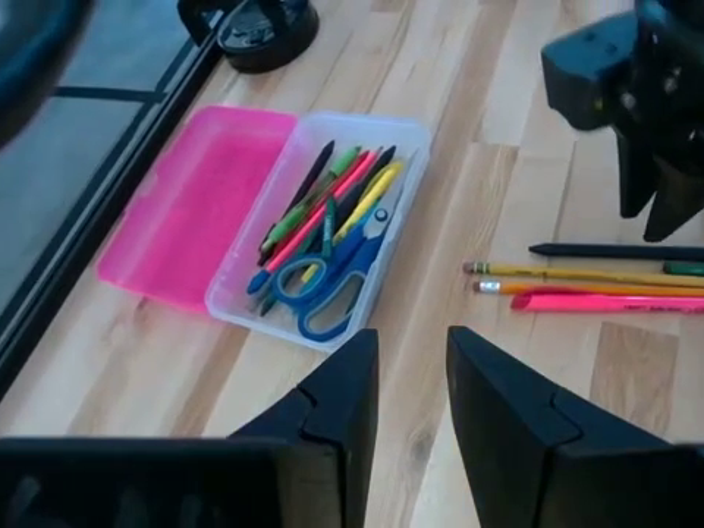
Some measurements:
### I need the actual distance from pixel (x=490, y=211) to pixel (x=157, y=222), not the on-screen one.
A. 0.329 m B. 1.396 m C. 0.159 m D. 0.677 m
A

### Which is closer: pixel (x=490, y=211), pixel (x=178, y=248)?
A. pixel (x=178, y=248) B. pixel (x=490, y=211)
B

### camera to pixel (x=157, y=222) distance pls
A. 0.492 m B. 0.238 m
A

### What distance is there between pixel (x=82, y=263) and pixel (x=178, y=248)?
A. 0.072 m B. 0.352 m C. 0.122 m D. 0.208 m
C

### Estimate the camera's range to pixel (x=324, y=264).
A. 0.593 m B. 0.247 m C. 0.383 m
C

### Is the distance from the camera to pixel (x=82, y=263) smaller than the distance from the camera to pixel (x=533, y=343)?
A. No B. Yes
A

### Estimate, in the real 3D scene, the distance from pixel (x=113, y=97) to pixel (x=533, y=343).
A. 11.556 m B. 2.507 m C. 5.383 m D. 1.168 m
B

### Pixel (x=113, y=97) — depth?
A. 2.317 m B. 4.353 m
A

